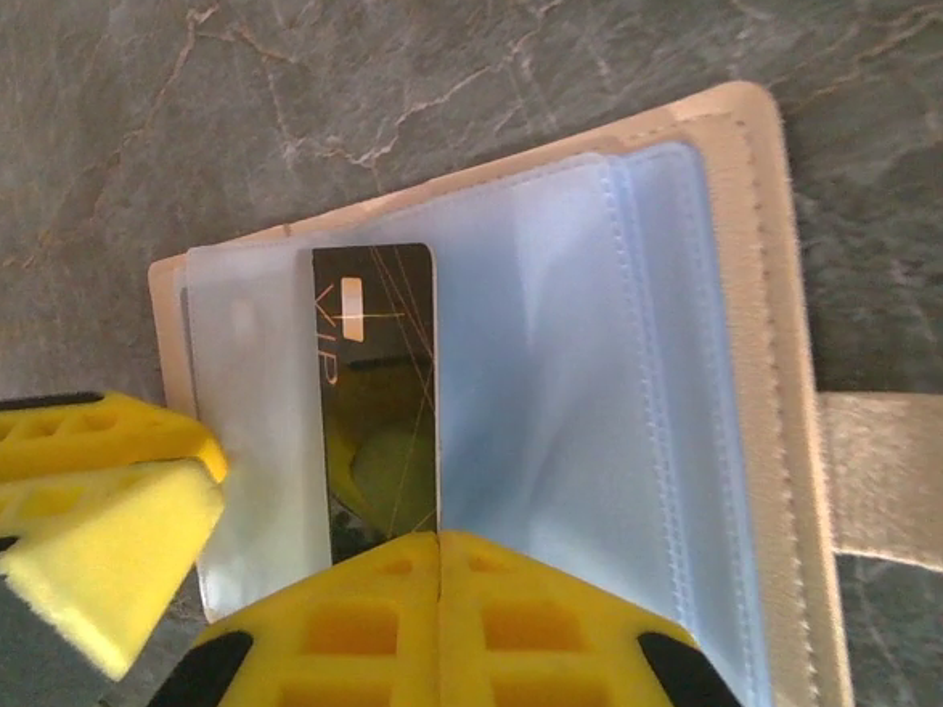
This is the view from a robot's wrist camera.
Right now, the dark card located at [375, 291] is 5 cm from the gripper tips.
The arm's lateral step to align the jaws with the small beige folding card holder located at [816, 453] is 5 cm right.
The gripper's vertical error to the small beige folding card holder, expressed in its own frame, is 2 cm up.
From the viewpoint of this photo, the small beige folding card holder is 8 cm away.
